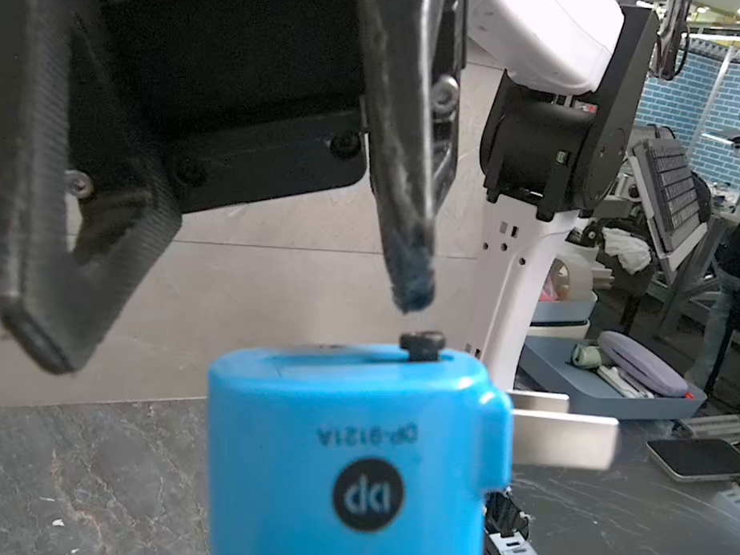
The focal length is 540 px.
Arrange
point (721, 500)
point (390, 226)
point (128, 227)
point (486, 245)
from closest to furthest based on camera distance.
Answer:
point (390, 226)
point (128, 227)
point (486, 245)
point (721, 500)

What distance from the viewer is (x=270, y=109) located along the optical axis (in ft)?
0.428

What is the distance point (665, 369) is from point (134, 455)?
81.8 cm

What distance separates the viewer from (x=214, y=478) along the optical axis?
0.063 m

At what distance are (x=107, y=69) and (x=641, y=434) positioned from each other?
2.914ft

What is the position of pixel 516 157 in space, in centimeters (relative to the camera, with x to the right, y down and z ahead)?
(10.8, -8.2, 41.9)

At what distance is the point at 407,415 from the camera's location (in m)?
0.061

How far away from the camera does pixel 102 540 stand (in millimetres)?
467

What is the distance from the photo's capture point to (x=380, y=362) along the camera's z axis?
6.9 cm

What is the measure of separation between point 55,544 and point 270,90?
49.4 centimetres

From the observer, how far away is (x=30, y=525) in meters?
0.465

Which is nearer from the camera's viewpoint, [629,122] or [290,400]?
[290,400]

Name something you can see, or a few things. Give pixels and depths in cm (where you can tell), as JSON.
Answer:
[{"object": "plug", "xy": [562, 439]}, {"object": "blue flashlight", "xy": [343, 539], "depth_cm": 5.9}]

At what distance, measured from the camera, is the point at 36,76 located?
8.9 centimetres

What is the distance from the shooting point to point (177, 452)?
0.593 meters

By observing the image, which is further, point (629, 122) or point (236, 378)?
point (629, 122)

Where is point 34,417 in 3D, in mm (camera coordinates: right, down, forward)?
(-393, 154, 597)

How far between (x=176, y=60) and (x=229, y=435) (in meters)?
0.090
